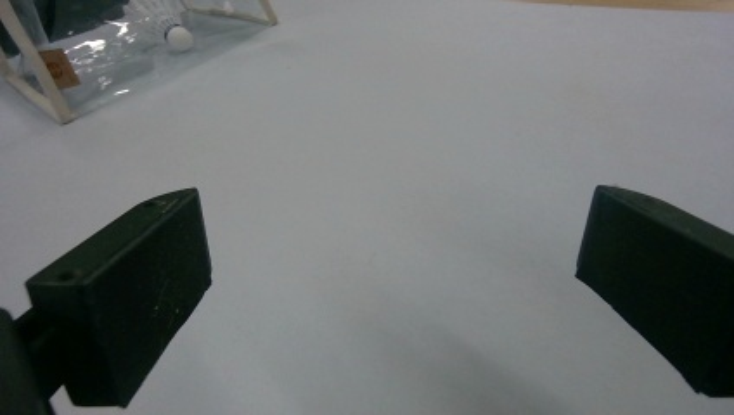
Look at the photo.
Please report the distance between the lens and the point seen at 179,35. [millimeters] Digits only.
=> 410
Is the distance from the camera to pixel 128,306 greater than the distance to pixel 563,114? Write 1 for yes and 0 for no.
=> 0
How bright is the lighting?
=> Rather dim
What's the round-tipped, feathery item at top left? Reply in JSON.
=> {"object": "shuttlecock"}
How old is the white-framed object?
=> Can't tell from the photo
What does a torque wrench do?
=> It tightens a bolt or nut to a specific torque.
